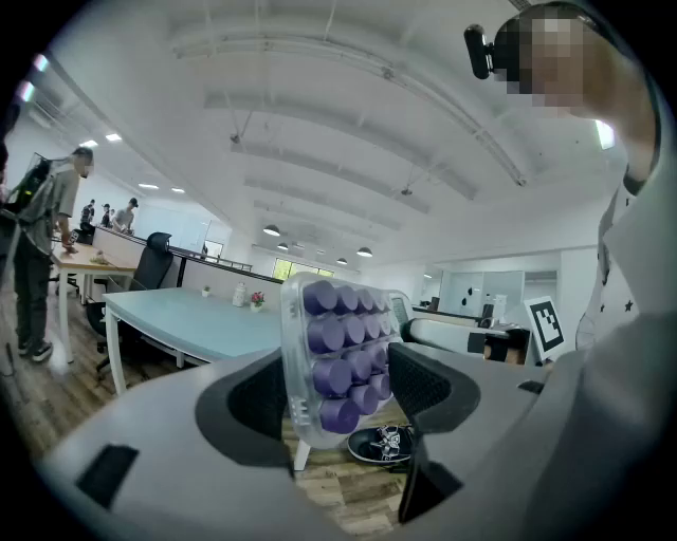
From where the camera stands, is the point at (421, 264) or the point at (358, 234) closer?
The point at (421, 264).

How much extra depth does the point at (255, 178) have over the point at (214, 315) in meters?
3.29 m.

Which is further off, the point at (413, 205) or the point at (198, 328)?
The point at (413, 205).

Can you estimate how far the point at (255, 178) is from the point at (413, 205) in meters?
4.58 m.

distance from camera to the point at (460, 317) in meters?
1.78 m.

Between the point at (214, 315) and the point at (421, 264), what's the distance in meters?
4.87 m.

